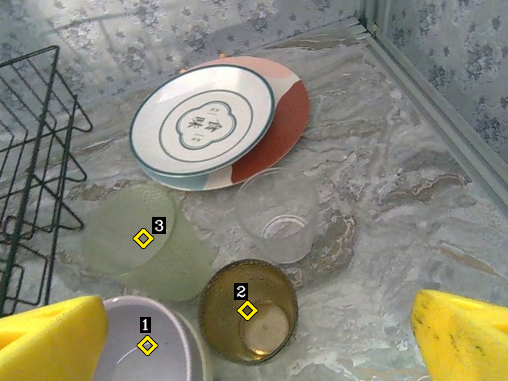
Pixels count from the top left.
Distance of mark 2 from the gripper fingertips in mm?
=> 216
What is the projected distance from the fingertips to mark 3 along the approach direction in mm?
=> 125
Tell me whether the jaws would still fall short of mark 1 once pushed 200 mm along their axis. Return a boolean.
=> false
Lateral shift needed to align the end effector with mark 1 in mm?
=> 94 to the left
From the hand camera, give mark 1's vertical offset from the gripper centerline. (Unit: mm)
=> 163 down
